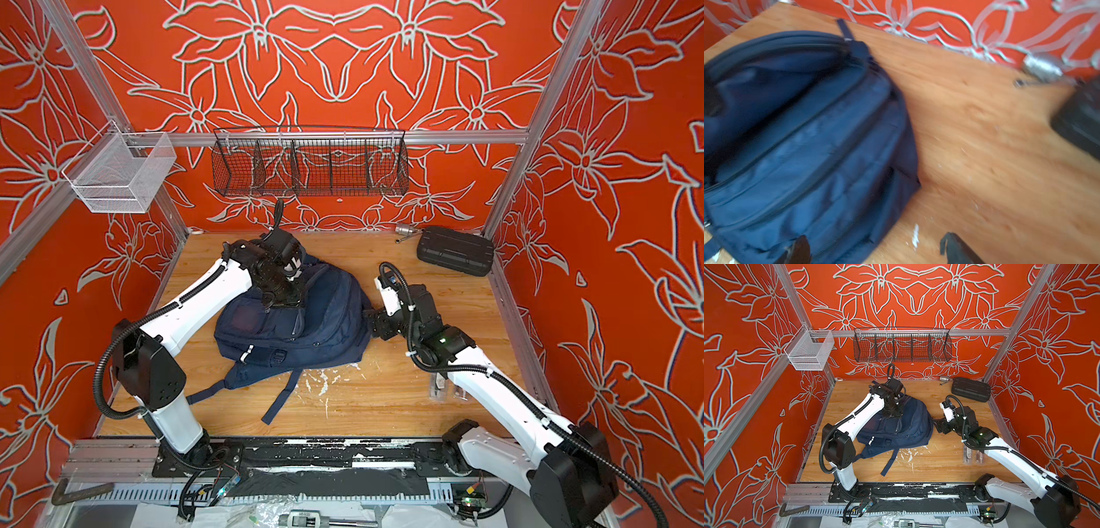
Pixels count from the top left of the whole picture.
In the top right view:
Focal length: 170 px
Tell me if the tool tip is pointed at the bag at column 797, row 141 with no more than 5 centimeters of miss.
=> No
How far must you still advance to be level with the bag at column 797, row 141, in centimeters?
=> Close to 12.1 centimeters.
